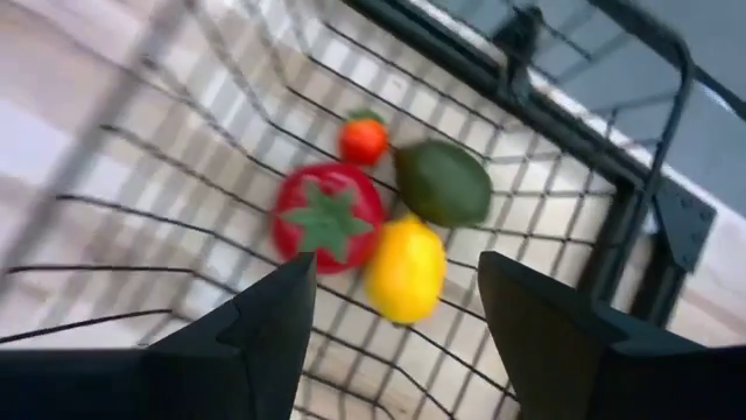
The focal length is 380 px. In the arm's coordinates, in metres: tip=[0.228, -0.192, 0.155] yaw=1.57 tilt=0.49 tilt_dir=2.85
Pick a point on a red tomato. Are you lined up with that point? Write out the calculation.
Red tomato: at (328, 217)
Going straight down, the gripper lands at: (359, 261)
Error right in the image ≈ -0.019 m
Error up in the image ≈ 0.024 m
Image right, in the arm's axes = (cos(yaw), sin(yaw)) = (cos(1.57), sin(1.57)) = (0.001, 1.000)
Image up, in the arm's axes = (-sin(yaw), cos(yaw)) = (-1.000, 0.001)
Move = error right × image right + error up × image up = -0.019 × (0.001, 1.000) + 0.024 × (-1.000, 0.001) = (-0.024, -0.019) m
New position = tip + move = (0.228, -0.192) + (-0.024, -0.019) = (0.204, -0.211) m
Length of the move = √((-0.024)² + (-0.019)²) = 0.031 m
Lined up (within 0.02 m)? 0.031 ≥ 0.02, so no
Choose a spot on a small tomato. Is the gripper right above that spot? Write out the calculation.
Small tomato: at (363, 138)
Going straight down, the gripper lands at: (359, 261)
Error right in the image ≈ 0.005 m
Error up in the image ≈ 0.079 m
Image right, in the arm's axes = (cos(yaw), sin(yaw)) = (cos(1.57), sin(1.57)) = (0.001, 1.000)
Image up, in the arm's axes = (-sin(yaw), cos(yaw)) = (-1.000, 0.001)
Move = error right × image right + error up × image up = 0.005 × (0.001, 1.000) + 0.079 × (-1.000, 0.001) = (-0.079, 0.005) m
New position = tip + move = (0.228, -0.192) + (-0.079, 0.005) = (0.149, -0.187) m
Length of the move = √((-0.079)² + 0.005²) = 0.079 m
Lined up (within 0.02 m)? 0.079 ≥ 0.02, so no
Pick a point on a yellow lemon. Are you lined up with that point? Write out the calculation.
Yellow lemon: at (405, 271)
Going straight down, the gripper lands at: (359, 261)
Error right in the image ≈ 0.028 m
Error up in the image ≈ -0.006 m
Image right, in the arm's axes = (cos(yaw), sin(yaw)) = (cos(1.57), sin(1.57)) = (0.001, 1.000)
Image up, in the arm's axes = (-sin(yaw), cos(yaw)) = (-1.000, 0.001)
Move = error right × image right + error up × image up = 0.028 × (0.001, 1.000) + (-0.006) × (-1.000, 0.001) = (0.006, 0.028) m
New position = tip + move = (0.228, -0.192) + (0.006, 0.028) = (0.234, -0.164) m
Length of the move = √(0.006² + 0.028²) = 0.029 m
Lined up (within 0.02 m)? 0.029 ≥ 0.02, so no
